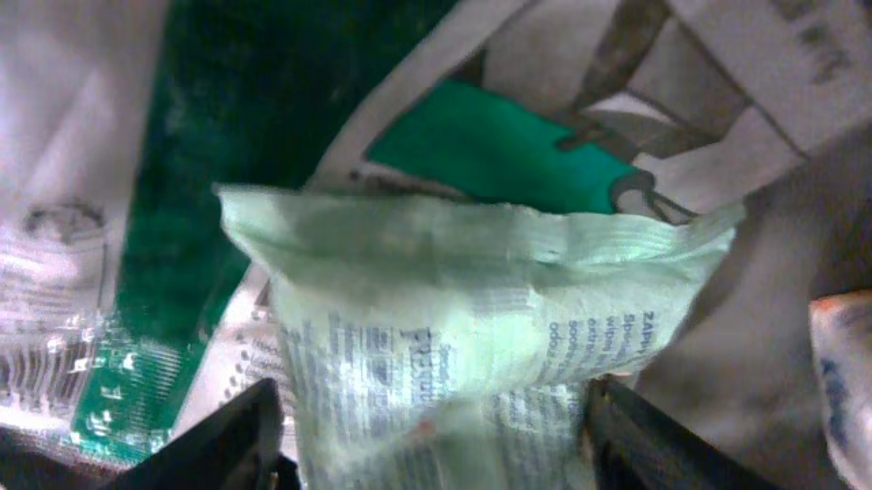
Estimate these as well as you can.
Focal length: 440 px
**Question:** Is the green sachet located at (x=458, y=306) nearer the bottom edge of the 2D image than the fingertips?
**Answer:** No.

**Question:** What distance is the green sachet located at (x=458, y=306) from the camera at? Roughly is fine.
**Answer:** Its depth is about 8 cm.

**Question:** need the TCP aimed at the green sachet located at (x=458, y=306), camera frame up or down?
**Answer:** Up in the wrist-cam view.

